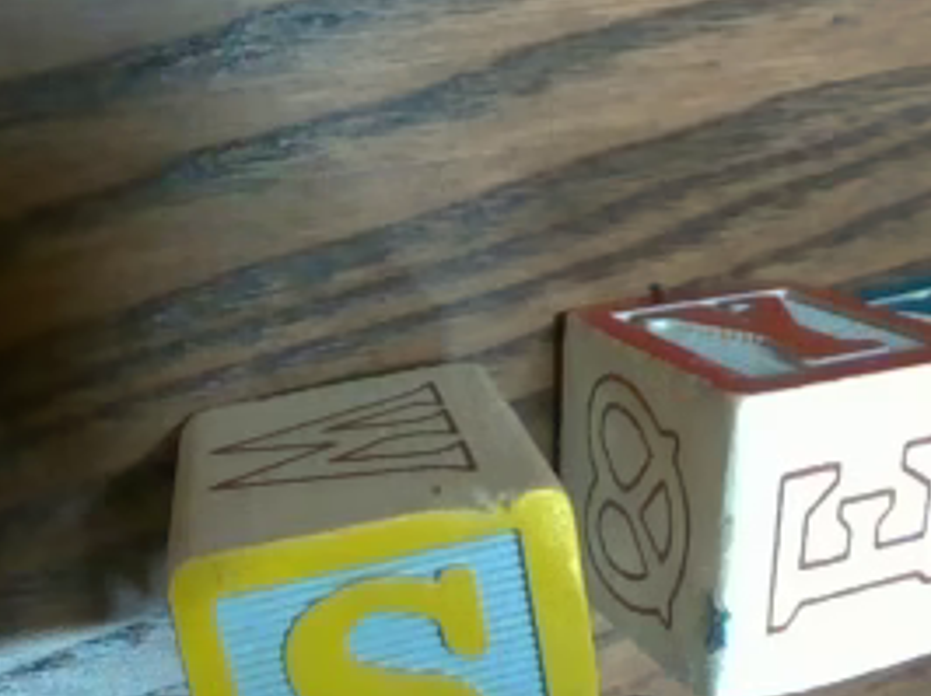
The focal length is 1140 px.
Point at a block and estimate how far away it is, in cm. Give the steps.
Location: (372, 547)
Edges: (187, 662), (580, 576)
Apparent size = sqrt((580 - 187)**2 + (662 - 576)**2) = 402 px
Physical size ~ 2.9 cm
Depth = focal length * physical size / apparent size = 1140 * 2.9 / 402 = 8.2 cm
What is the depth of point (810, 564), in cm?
10.0
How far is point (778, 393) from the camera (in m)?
0.094
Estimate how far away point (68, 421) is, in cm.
10.4
